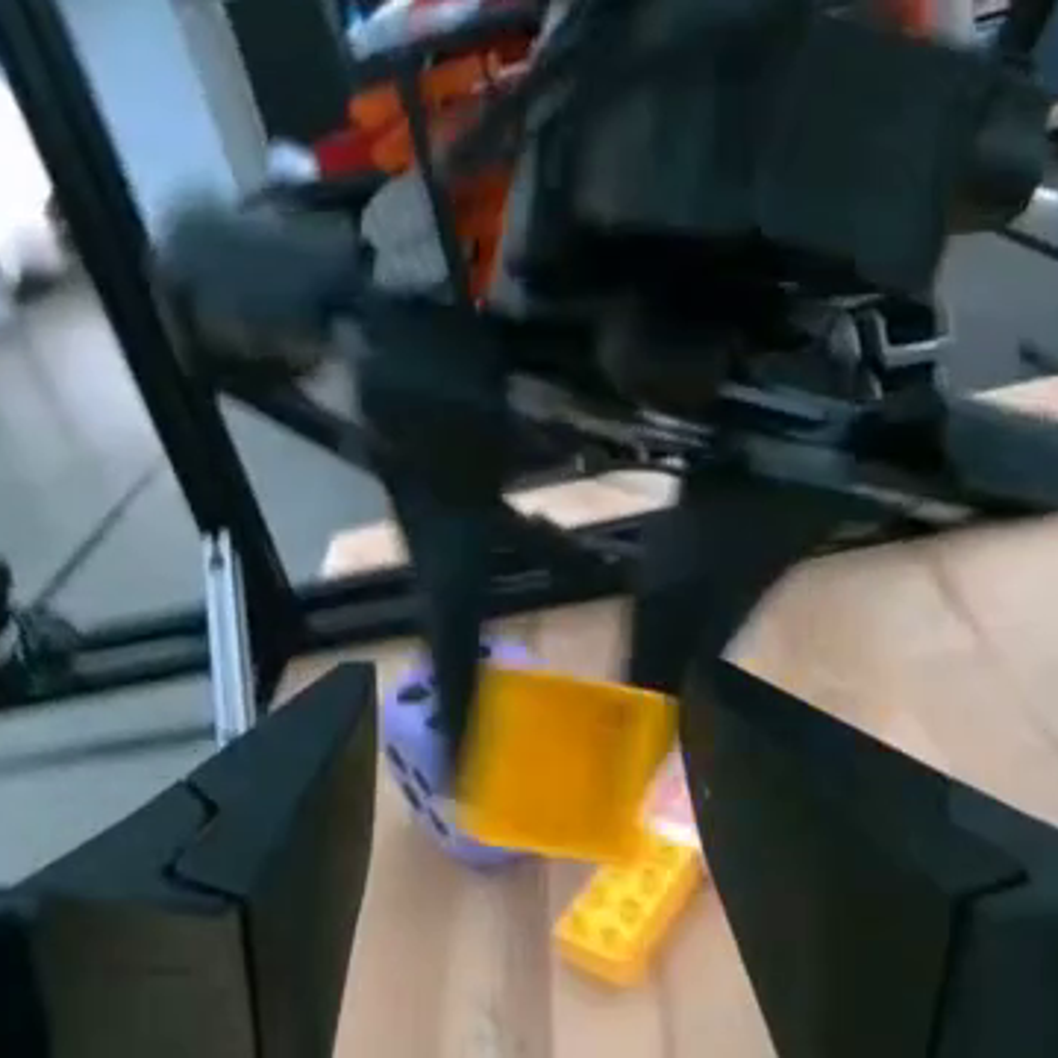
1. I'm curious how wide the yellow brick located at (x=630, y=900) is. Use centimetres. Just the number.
3.5
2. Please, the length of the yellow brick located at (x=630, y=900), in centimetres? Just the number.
6.5
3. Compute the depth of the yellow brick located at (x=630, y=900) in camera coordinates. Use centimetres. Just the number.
39.5
